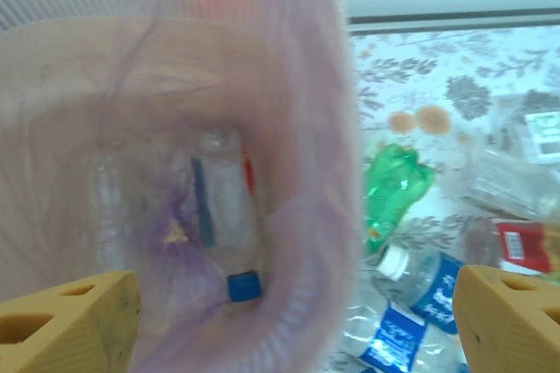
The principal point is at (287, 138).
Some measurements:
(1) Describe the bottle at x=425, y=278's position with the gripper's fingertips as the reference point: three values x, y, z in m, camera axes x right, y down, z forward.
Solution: 0.122, 0.091, 0.267
